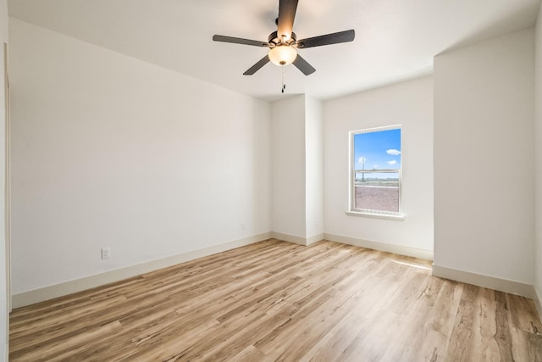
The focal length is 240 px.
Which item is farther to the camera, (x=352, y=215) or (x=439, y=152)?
(x=352, y=215)

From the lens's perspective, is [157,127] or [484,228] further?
[157,127]

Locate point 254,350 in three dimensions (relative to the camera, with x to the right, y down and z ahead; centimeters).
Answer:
(-12, 127, 183)

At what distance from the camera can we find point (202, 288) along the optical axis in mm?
2861

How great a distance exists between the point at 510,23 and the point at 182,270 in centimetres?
478

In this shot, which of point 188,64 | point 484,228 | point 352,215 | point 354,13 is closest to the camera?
point 354,13

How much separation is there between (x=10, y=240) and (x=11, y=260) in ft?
0.70

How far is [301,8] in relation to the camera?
7.43 ft

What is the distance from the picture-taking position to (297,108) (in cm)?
473

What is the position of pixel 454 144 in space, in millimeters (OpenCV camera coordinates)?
(2265, -450, 3010)

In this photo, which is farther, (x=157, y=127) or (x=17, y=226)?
(x=157, y=127)

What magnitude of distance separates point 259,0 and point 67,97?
2.35 metres

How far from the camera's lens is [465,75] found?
2936 millimetres

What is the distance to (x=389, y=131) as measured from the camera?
168 inches

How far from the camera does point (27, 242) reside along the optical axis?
2484 millimetres

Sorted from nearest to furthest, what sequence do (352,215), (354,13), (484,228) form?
(354,13), (484,228), (352,215)

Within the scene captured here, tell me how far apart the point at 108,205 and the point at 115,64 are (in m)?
1.78

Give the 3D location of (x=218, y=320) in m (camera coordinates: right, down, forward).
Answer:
(-0.48, 1.27, 2.23)

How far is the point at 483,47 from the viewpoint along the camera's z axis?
283 cm

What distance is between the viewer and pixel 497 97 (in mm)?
2748

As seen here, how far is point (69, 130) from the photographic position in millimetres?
2740

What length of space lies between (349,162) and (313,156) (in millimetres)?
692

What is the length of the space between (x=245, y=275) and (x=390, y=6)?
335 centimetres
